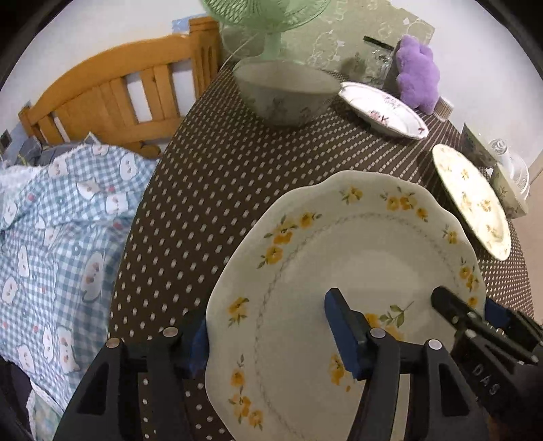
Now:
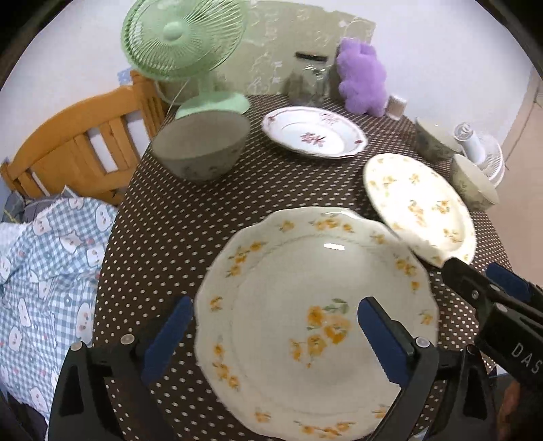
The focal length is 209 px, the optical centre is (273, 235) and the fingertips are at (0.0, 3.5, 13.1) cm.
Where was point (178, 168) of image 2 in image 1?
[265, 101]
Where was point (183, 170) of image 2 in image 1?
[275, 103]
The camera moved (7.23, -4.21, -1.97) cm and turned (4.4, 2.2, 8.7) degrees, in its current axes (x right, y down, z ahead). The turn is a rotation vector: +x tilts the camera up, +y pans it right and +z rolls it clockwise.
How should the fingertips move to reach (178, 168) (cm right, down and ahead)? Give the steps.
Same point in image 1: (265, 101)
Lens distortion: too large to triangulate
Depth by eye ≈ 19.9 cm
Right of the camera ≈ -10.3 cm
Down from the camera ≈ -7.2 cm
Offset = (right, down, depth) - fingertips = (-10.3, -7.2, 19.9) - (0.0, 3.5, 13.1) = (-10.3, -10.7, 6.8) cm
Between the fingers? no
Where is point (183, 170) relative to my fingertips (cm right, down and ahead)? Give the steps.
Same point in image 1: (275, 103)
Lens distortion: too large to triangulate
Depth by eye ≈ 20.4 cm
Right of the camera ≈ -9.8 cm
Down from the camera ≈ -7.1 cm
Offset = (right, down, depth) - fingertips = (-9.8, -7.1, 20.4) - (0.0, 3.5, 13.1) = (-9.8, -10.6, 7.3) cm
Between the fingers? no
